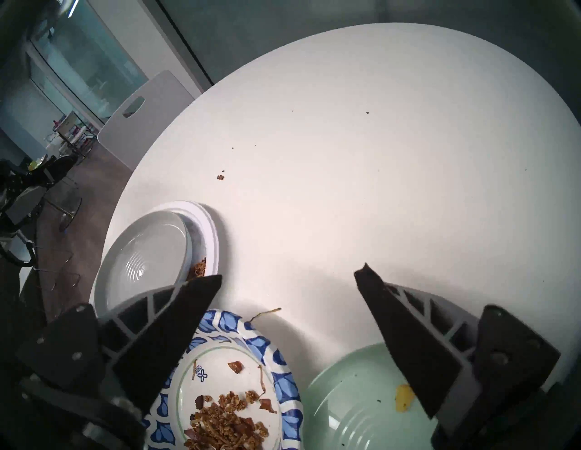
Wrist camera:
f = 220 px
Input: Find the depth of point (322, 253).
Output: Approximately 23 cm
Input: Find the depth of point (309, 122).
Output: Approximately 36 cm
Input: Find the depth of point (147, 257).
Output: Approximately 31 cm
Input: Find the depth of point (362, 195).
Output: Approximately 25 cm
